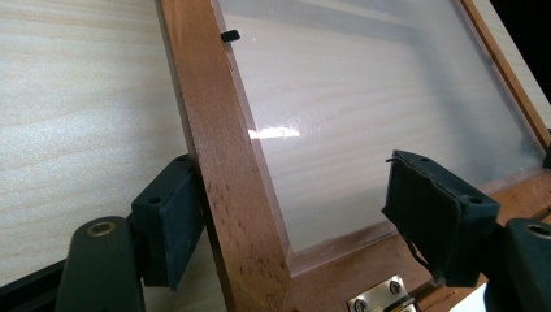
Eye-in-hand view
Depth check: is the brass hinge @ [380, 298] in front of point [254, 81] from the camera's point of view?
yes
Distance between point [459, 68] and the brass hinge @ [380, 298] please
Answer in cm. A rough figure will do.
Close to 30 centimetres.
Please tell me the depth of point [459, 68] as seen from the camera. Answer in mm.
It's 295 millimetres away.
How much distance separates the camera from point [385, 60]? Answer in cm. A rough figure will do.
Close to 23 centimetres.
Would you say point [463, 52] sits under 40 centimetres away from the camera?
yes
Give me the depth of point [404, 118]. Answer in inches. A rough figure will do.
Looks like 8 inches.
